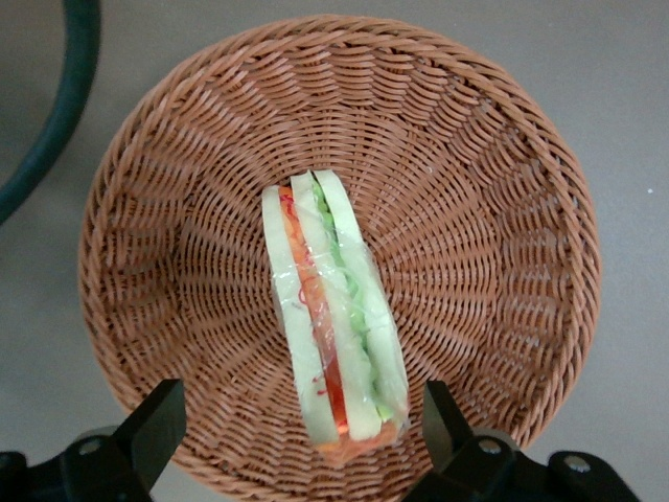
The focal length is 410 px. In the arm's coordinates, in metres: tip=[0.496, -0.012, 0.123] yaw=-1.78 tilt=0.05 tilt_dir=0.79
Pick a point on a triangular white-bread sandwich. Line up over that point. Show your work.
Triangular white-bread sandwich: pixel (340, 329)
Going straight down, the gripper lands at: (309, 376)
Error right in the image ≈ 0.013 m
Error up in the image ≈ 0.017 m
Image right, in the arm's axes = (cos(yaw), sin(yaw)) = (cos(-1.78), sin(-1.78)) = (-0.208, -0.978)
Image up, in the arm's axes = (-sin(yaw), cos(yaw)) = (0.978, -0.208)
Move = error right × image right + error up × image up = 0.013 × (-0.208, -0.978) + 0.017 × (0.978, -0.208) = (0.014, -0.016) m
Target = tip + move = (0.496, -0.012) + (0.014, -0.016) = (0.510, -0.028) m
Distance to move = √(0.014² + (-0.016)²) = 0.021 m
Lined up before the move (within 0.02 m)? 0.021 ≥ 0.02, so no
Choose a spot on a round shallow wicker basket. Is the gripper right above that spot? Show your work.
Round shallow wicker basket: pixel (465, 183)
Going straight down, the gripper lands at: (309, 376)
Error right in the image ≈ 0.091 m
Error up in the image ≈ 0.084 m
Image right, in the arm's axes = (cos(yaw), sin(yaw)) = (cos(-1.78), sin(-1.78)) = (-0.208, -0.978)
Image up, in the arm's axes = (-sin(yaw), cos(yaw)) = (0.978, -0.208)
Move = error right × image right + error up × image up = 0.091 × (-0.208, -0.978) + 0.084 × (0.978, -0.208) = (0.063, -0.106) m
Target = tip + move = (0.496, -0.012) + (0.063, -0.106) = (0.559, -0.118) m
Distance to move = √(0.063² + (-0.106)²) = 0.123 m
Lined up (within 0.02 m)? 0.123 ≥ 0.02, so no
